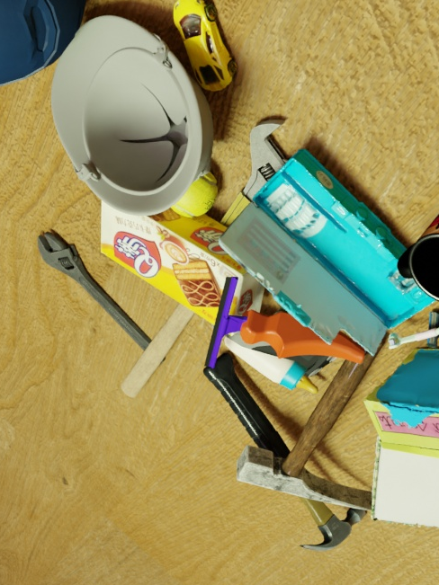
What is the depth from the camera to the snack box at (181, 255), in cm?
106.5
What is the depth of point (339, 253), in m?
0.87
